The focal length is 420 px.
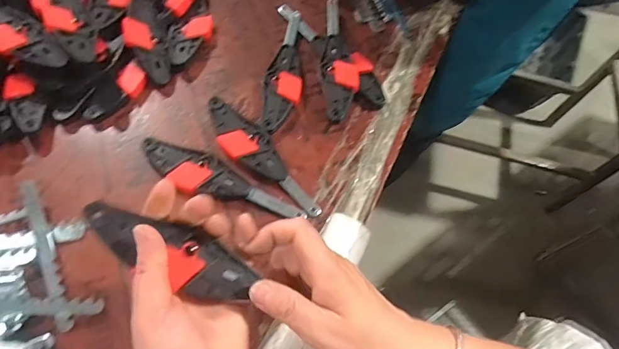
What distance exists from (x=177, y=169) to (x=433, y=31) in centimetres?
37.7

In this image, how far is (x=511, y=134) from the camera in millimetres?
1364

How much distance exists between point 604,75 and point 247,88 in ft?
3.756

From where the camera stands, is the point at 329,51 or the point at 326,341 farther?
the point at 329,51

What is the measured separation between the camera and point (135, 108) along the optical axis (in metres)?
0.479

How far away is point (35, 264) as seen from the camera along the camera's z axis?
1.250 feet

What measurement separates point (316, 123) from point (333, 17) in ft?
0.523

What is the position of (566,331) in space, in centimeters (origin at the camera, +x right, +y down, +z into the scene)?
(39.8, 24.3, 65.4)

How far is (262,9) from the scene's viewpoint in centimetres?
57.2

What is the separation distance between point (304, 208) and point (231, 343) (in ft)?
0.582

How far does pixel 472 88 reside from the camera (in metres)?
0.694

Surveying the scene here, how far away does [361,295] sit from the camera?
28.5 cm

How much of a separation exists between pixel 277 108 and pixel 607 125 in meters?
1.246

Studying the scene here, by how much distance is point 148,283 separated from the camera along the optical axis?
9.99 inches

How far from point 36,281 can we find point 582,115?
4.807ft

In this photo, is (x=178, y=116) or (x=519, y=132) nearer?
(x=178, y=116)

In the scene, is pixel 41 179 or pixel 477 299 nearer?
pixel 41 179

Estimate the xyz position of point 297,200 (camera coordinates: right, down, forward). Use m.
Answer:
(-0.013, 0.027, 0.435)

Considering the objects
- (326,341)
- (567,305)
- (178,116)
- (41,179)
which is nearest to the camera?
(326,341)

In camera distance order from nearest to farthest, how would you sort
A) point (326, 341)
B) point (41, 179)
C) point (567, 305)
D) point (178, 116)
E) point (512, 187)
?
point (326, 341), point (41, 179), point (178, 116), point (567, 305), point (512, 187)

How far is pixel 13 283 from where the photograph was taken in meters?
0.369

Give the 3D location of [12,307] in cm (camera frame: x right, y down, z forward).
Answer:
(-25.3, 11.3, 36.0)

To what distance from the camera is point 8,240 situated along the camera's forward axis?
1.272 ft
